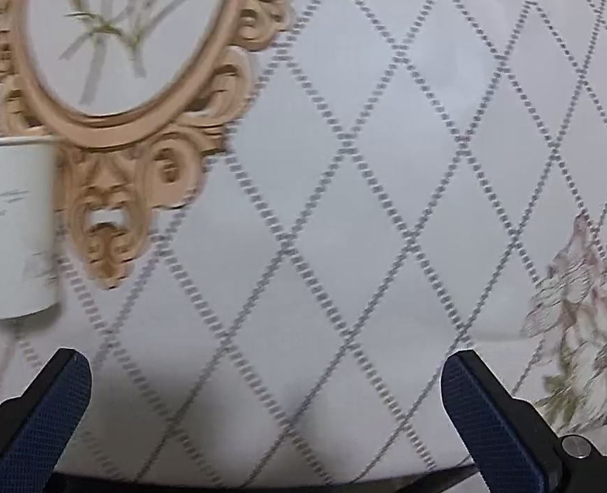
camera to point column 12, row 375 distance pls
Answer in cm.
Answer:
approximately 24.5 cm
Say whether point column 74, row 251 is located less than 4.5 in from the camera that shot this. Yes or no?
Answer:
no
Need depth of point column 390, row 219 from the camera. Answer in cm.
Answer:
approximately 25.1 cm
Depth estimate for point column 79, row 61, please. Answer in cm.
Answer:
approximately 23.6 cm
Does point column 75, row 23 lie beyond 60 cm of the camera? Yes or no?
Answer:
no
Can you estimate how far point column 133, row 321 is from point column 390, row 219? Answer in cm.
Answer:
approximately 16.5 cm
